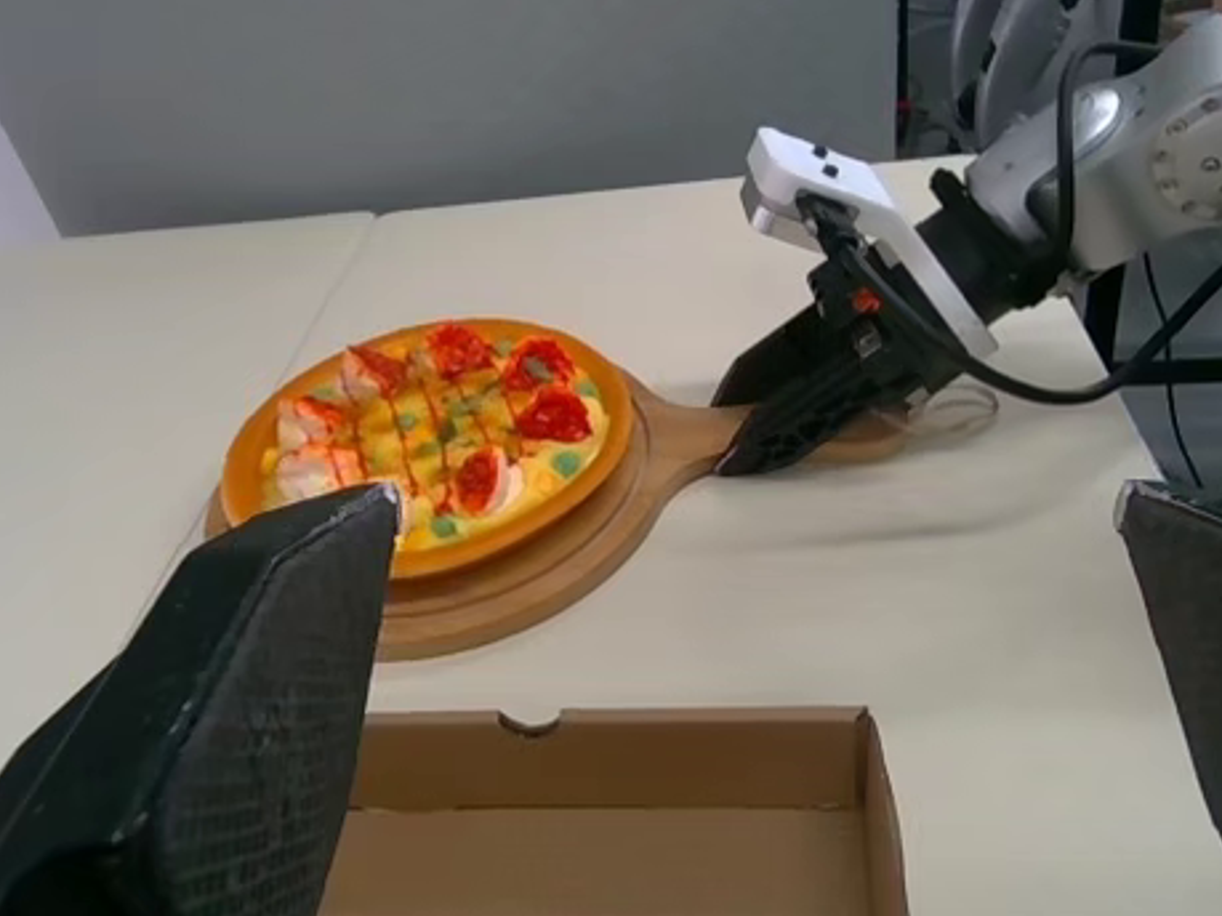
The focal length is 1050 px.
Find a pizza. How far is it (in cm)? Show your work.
Pixel: (480, 422)
Endpoints: (264, 480), (600, 396)
Size in pixels = √((600 - 264)² + (480 - 396)²) = 346 px
Real size ≈ 14.3 cm
Depth = focal length · real size / size in pixels = 1050 · 14.3 / 346 = 43.4 cm
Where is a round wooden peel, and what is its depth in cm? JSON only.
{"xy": [467, 608], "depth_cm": 38.2}
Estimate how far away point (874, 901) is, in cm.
26.7
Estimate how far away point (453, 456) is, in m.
0.425
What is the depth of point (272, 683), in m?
0.070
